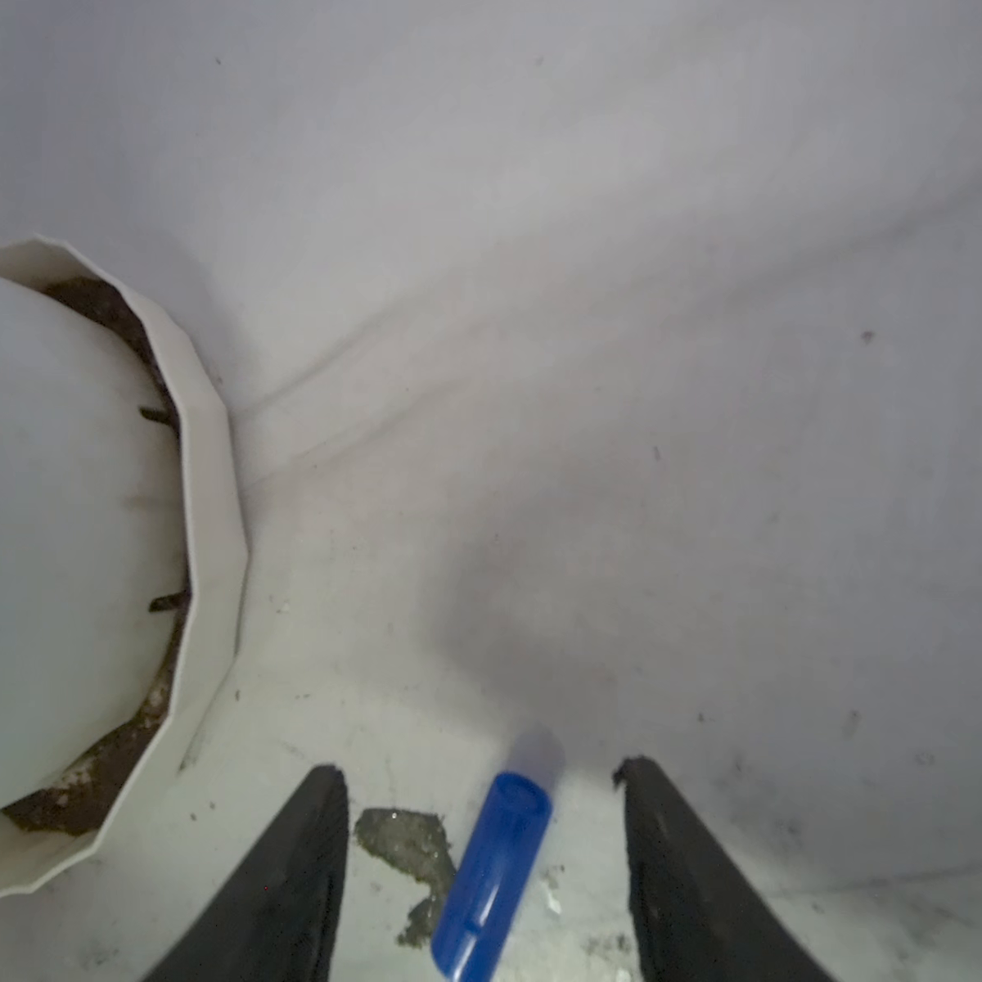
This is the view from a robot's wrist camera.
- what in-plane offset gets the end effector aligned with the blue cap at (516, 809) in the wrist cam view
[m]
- 0.007 m right; 0.013 m down
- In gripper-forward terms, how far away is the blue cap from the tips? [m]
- about 0.006 m
